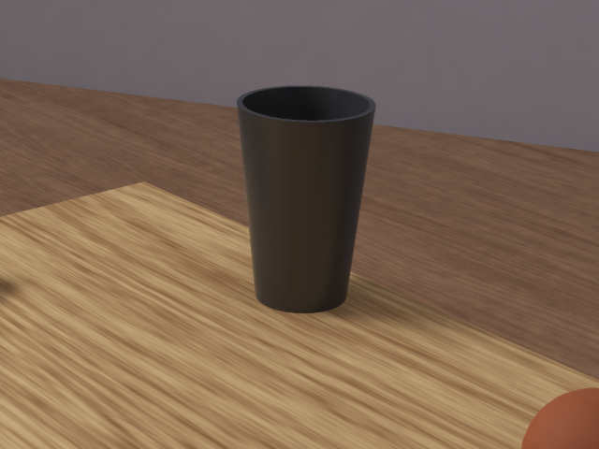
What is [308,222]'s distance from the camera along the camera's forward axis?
62.5 cm

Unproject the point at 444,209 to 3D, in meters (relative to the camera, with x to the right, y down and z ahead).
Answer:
(0.413, -0.044, 3.442)

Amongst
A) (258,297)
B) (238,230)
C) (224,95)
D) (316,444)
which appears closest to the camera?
(316,444)

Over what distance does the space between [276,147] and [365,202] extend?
2.874 m

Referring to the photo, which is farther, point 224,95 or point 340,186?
point 224,95

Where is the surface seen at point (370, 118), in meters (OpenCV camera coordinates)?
(0.036, -0.055, 0.621)

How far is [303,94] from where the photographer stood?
2.185 feet

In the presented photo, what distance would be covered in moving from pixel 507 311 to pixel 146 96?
83.48 inches

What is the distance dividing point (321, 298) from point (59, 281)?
15.1cm

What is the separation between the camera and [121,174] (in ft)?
11.995

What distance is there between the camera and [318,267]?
638mm

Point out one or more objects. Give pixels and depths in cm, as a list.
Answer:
- cup (303, 191): 61.7 cm

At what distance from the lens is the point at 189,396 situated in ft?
1.842

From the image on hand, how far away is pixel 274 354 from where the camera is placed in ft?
1.981

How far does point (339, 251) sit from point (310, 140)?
69 millimetres

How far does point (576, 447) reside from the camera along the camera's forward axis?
0.440 metres

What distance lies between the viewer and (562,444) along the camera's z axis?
443 millimetres

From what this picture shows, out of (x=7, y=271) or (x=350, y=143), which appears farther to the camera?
(x=7, y=271)
